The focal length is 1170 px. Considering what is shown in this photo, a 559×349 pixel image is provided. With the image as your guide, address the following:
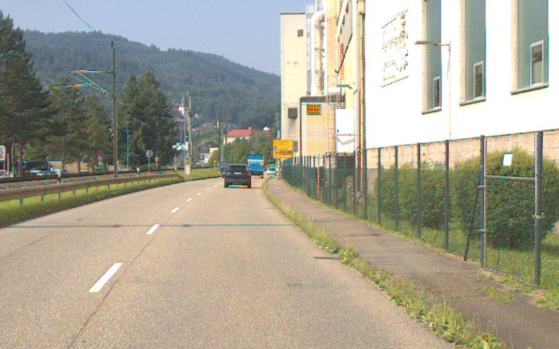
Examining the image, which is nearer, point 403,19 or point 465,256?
point 465,256

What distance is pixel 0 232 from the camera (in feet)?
84.1

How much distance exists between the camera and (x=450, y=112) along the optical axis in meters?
37.9

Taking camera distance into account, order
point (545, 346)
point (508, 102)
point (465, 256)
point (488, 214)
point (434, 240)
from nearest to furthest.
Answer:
point (545, 346), point (488, 214), point (465, 256), point (434, 240), point (508, 102)

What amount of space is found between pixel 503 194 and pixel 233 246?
564 cm

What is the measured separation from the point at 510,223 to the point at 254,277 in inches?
213

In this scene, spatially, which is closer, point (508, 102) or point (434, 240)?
point (434, 240)

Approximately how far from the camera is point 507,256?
1845 centimetres

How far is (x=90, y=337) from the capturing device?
10.5 metres

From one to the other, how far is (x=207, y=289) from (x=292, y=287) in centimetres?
113

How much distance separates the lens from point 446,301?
39.4ft

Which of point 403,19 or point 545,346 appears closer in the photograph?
point 545,346

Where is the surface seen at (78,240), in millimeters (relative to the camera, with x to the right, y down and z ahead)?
(-4042, 1281, 23338)

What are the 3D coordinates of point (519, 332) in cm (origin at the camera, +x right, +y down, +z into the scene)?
(217, 137, 1072)

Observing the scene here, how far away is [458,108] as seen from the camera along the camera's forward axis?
37.1 metres

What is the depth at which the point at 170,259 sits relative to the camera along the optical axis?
62.7 feet

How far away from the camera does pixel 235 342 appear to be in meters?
10.4

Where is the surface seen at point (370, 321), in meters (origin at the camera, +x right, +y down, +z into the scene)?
(0.93, 1.44, 12.06)

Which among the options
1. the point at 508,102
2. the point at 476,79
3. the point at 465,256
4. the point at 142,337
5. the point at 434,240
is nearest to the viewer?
the point at 142,337

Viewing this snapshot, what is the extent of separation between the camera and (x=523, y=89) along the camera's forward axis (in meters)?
30.0

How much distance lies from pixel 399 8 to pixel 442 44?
867 centimetres

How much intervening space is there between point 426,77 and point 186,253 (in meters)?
23.3

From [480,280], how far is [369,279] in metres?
1.72
